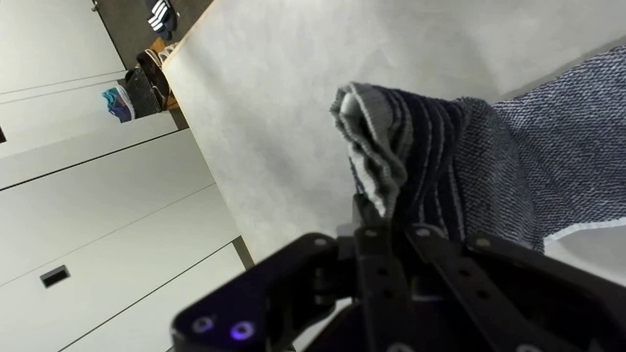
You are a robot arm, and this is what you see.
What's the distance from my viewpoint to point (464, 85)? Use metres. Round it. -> It's roughly 0.39 metres from the lens.
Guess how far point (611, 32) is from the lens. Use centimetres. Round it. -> Somewhere near 30 centimetres.
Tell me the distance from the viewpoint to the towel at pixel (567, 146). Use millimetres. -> Around 324 millimetres.
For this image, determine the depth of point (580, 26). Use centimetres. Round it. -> Close to 31 centimetres.
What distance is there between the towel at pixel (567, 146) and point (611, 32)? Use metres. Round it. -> About 0.10 metres.
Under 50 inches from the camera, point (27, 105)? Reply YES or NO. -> NO
